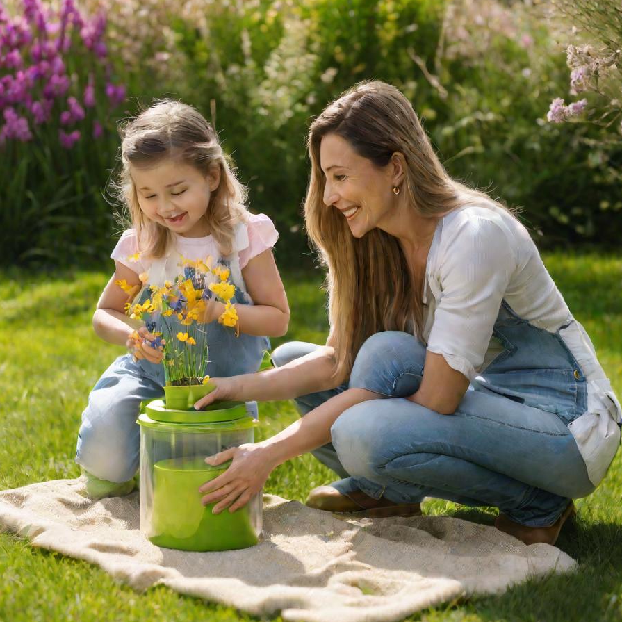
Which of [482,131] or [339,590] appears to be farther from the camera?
[482,131]

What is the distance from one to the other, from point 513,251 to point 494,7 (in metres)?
5.75

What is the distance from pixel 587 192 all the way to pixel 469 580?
537 centimetres

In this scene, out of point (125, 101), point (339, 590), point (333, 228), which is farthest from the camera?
point (125, 101)

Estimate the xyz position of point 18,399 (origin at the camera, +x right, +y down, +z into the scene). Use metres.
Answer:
(-1.21, 0.36, 4.12)

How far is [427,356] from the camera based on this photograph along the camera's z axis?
103 inches

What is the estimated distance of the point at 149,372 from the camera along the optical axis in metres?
3.24

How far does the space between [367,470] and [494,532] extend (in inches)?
16.9

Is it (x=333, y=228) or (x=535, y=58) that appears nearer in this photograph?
(x=333, y=228)

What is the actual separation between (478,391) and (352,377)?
0.36m

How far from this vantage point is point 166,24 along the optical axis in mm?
7495

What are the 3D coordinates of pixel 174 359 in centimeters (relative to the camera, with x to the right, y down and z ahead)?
(-38, 14, 279)

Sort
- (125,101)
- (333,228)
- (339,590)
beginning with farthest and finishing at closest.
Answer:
(125,101) > (333,228) > (339,590)

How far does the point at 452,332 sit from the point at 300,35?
15.6 feet

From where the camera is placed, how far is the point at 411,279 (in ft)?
9.64

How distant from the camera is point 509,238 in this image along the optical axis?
104 inches

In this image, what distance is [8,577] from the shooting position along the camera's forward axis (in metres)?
2.42

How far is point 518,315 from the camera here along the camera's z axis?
9.14ft

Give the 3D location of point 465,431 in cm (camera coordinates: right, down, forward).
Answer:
(41, 32, 266)

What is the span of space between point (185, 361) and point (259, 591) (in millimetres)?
722

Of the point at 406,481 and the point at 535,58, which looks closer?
the point at 406,481

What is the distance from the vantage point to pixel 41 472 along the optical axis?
3384 millimetres

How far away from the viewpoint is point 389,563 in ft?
8.54
